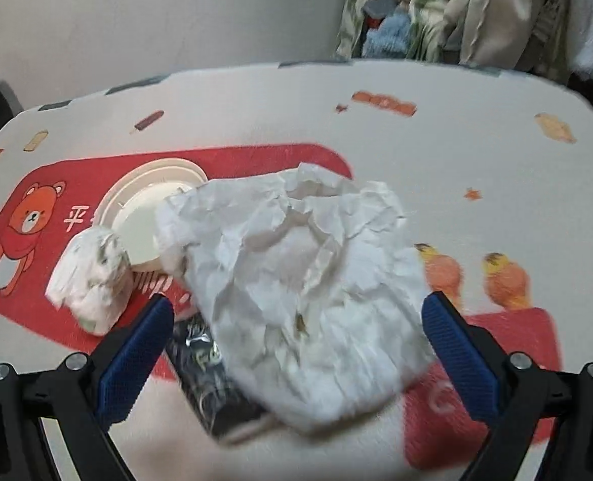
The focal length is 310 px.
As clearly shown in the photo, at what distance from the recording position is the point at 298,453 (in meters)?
0.116

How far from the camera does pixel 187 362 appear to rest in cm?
12.9

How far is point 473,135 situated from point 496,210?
0.082m

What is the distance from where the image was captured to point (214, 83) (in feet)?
1.036

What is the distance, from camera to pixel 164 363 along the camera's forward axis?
0.145 m

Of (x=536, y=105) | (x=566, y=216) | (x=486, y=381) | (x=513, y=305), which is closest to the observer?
(x=486, y=381)

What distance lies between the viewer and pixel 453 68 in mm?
293

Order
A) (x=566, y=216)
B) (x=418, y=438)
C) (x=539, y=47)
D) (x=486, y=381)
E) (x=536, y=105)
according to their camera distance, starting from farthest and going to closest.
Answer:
(x=539, y=47) → (x=536, y=105) → (x=566, y=216) → (x=418, y=438) → (x=486, y=381)

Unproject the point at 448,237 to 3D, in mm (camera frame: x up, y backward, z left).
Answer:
(0, -170, -90)

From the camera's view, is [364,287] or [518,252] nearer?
[364,287]

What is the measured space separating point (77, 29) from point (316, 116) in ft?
3.384

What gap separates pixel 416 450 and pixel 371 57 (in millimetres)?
684

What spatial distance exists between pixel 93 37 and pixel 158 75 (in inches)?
11.44

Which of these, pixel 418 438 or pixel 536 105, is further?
pixel 536 105

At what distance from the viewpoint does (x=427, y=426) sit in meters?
0.115

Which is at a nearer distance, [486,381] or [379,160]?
[486,381]

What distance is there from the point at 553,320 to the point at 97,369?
20.9 centimetres

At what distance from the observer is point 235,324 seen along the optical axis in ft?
0.333

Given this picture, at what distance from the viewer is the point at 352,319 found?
112 mm

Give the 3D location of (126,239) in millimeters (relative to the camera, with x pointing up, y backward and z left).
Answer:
(-2, -194, 118)

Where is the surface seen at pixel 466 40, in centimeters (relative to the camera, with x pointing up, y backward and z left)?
(34.5, -40.4, -30.3)

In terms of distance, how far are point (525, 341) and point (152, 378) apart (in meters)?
0.197

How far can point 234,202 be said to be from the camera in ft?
0.411
